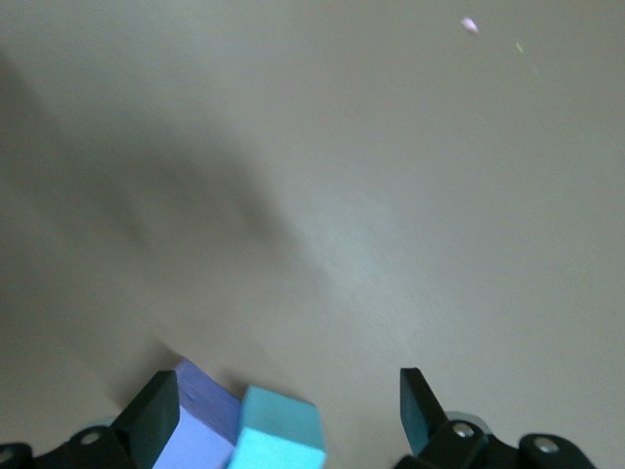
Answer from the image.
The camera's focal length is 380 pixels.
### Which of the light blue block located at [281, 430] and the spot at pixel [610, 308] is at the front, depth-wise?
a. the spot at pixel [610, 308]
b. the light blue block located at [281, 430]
b. the light blue block located at [281, 430]

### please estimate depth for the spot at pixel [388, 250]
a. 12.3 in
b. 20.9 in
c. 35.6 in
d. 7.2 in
a. 12.3 in

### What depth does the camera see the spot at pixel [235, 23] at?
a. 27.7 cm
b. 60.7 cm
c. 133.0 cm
a. 27.7 cm

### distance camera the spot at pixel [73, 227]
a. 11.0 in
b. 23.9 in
a. 11.0 in

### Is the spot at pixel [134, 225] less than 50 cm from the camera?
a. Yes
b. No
a. Yes

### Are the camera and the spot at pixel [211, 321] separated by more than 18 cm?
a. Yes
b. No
a. Yes

